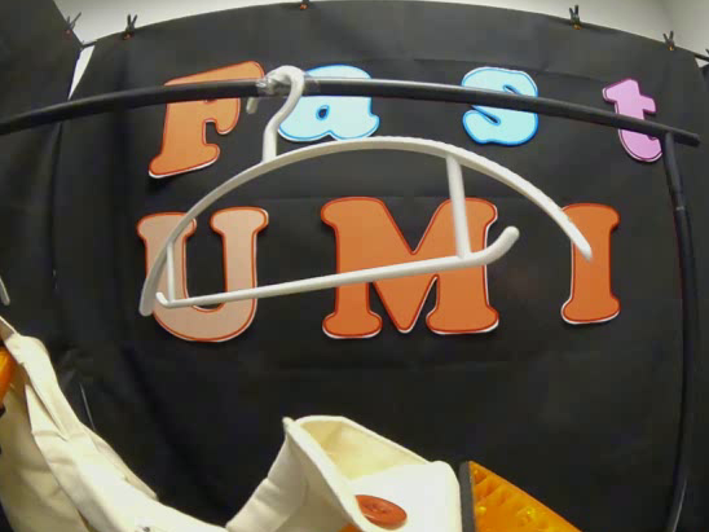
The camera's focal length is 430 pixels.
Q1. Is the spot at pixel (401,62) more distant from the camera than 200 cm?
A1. no

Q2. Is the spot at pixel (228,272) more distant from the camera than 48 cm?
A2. yes

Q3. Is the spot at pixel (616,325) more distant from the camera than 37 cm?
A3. yes

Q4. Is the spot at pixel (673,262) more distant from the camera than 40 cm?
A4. yes

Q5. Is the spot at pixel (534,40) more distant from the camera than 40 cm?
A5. yes

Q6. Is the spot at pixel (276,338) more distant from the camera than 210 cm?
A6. no

